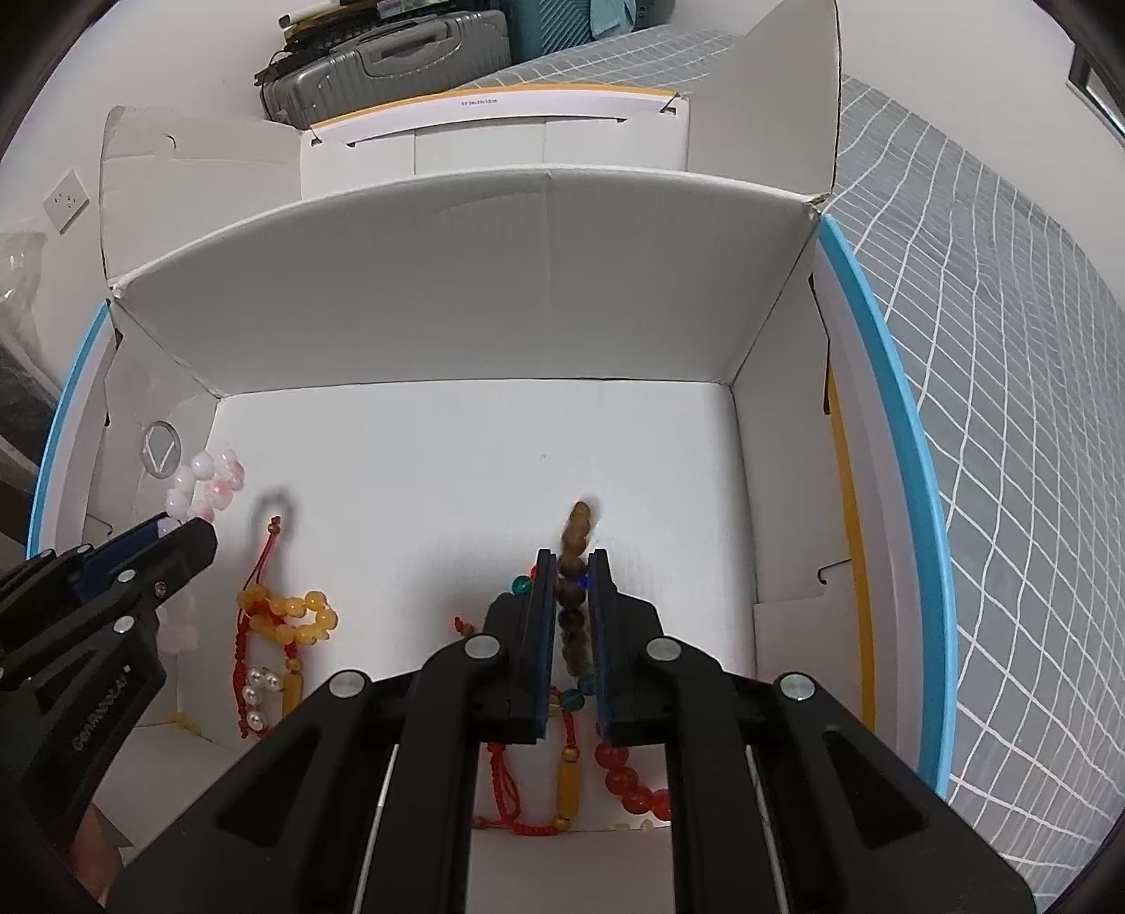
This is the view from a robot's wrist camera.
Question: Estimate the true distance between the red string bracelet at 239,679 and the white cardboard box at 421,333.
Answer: ~8.0 in

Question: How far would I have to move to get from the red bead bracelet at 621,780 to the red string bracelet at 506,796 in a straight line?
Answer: Just about 2.0 in.

